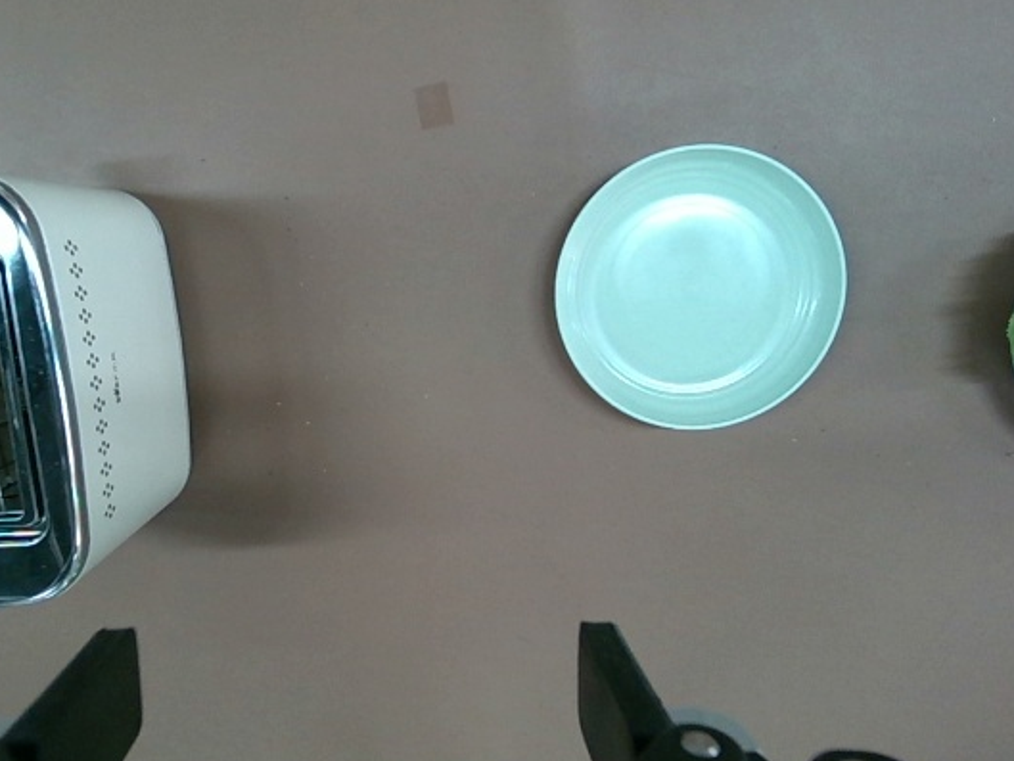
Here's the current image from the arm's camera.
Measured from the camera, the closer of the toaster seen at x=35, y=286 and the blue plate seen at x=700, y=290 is the toaster.
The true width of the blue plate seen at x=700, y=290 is 20.0 cm.
